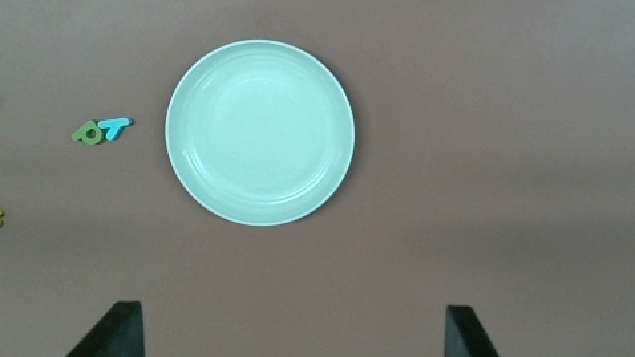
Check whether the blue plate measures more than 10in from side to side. no
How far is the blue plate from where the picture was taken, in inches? 22.0in
